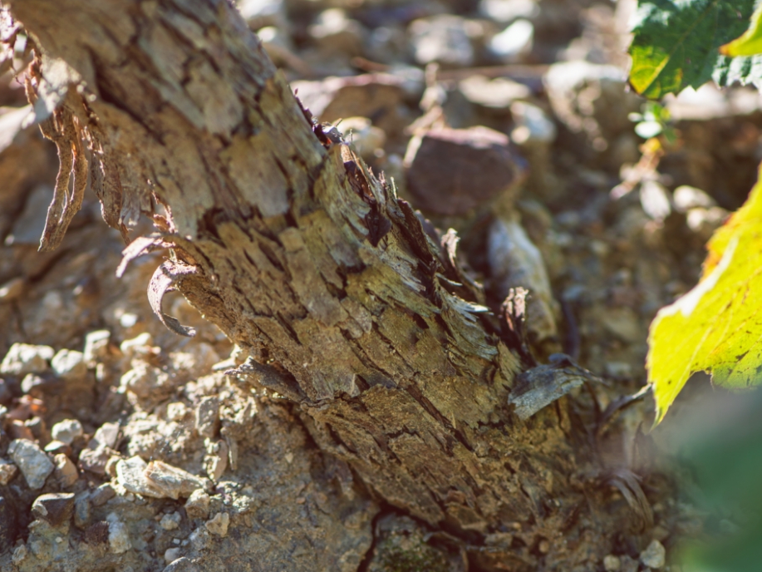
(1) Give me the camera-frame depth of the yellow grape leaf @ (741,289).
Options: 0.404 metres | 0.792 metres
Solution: 0.404 metres
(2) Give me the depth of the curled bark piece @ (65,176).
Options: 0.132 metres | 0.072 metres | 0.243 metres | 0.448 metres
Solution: 0.448 metres
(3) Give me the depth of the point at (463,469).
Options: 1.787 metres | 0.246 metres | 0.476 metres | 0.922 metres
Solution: 0.476 metres
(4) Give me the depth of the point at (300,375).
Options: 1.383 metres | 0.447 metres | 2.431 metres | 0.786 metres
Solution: 0.447 metres
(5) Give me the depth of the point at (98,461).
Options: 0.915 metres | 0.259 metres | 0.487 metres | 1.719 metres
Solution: 0.487 metres
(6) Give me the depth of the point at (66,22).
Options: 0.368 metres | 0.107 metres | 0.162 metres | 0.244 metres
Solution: 0.368 metres
